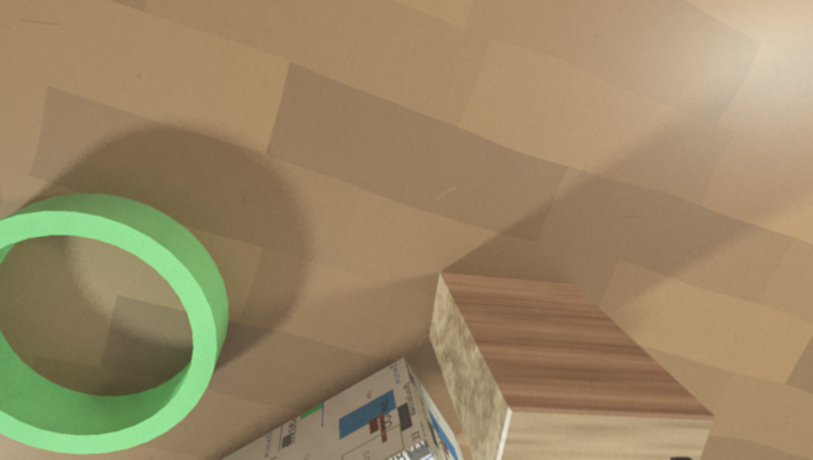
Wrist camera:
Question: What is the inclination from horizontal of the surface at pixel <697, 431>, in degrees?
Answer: 0

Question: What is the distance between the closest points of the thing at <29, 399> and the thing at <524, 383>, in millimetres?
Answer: 81

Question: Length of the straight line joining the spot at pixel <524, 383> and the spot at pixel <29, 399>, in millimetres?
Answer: 180

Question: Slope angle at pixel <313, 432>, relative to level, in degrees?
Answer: 90

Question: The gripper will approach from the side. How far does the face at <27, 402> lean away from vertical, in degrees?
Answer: 0

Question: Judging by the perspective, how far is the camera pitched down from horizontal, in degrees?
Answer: 71

